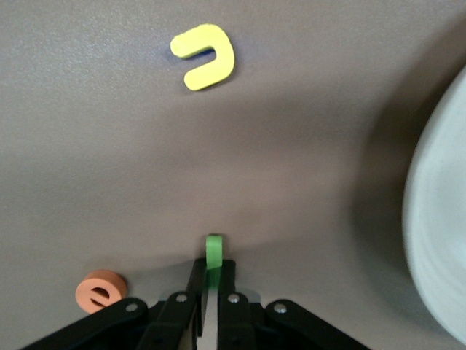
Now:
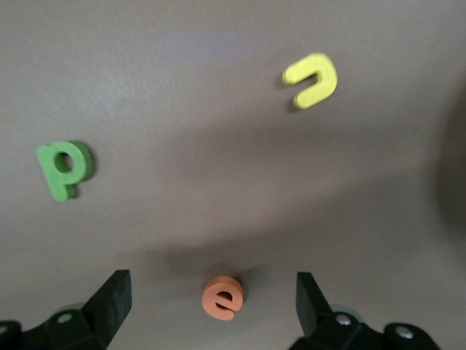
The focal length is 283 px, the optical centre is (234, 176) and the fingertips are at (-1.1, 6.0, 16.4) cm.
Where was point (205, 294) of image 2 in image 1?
[79, 287]
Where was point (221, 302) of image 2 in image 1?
[96, 298]
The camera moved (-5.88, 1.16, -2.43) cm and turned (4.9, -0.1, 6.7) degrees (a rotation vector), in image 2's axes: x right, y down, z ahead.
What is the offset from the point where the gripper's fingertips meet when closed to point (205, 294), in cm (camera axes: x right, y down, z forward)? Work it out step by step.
Match in image 1: (79, 287)
Lens distortion: small
With the camera's turn undone = (79, 287) rotated by (-4.9, 0.1, -6.7) degrees = (89, 334)
Shift in x = 89 − 205 = -116 px
Pixels from centre = 89 − 234 = -145 px
Depth = (focal length × move right − pixels from centre × move ahead) ÷ shift = (283 × (-5.88) − (-145) × (-2.43)) ÷ (-116) = (-1664.04 − 352.35) ÷ (-116) = -2016.39 ÷ (-116) = 17.4 cm
Right of the camera = (x − centre x) × depth ÷ focal length = (205 − 234) × 17.4 ÷ 283 = -1.8 cm
Down from the camera = (y − centre y) × depth ÷ focal length = (294 − 176) × 17.4 ÷ 283 = 7.3 cm
Offset = (right, down, depth) − fingertips = (-1.8, 7.3, 17.4) − (-1.1, 6.0, 16.4) = (-0.7, 1.3, 1.0) cm
Is that point where the fingertips would close? maybe
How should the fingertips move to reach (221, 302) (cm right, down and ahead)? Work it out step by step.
Match in image 1: (96, 298)
Lens distortion: small
With the camera's turn undone = (96, 298) rotated by (-4.9, 0.1, -6.7) degrees = (108, 344)
Shift in x = 108 − 221 = -113 px
Pixels from centre = 108 − 234 = -126 px
Depth = (focal length × move right − pixels from centre × move ahead) ÷ shift = (283 × (-5.88) − (-126) × (-2.43)) ÷ (-113) = (-1664.04 − 306.18) ÷ (-113) = -1970.22 ÷ (-113) = 17.4 cm
Right of the camera = (x − centre x) × depth ÷ focal length = (221 − 234) × 17.4 ÷ 283 = -0.8 cm
Down from the camera = (y − centre y) × depth ÷ focal length = (302 − 176) × 17.4 ÷ 283 = 7.7 cm
Offset = (right, down, depth) − fingertips = (-0.8, 7.7, 17.4) − (-1.1, 6.0, 16.4) = (0.3, 1.7, 1.0) cm
Is that point where the fingertips would close? no
